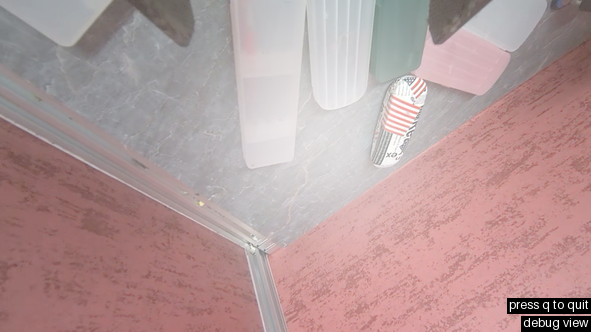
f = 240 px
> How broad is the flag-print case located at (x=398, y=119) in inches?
Around 2.5 inches across.
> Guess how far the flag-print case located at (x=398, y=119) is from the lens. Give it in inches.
That's 14.9 inches.
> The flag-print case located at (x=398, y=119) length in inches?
6.1 inches end to end.
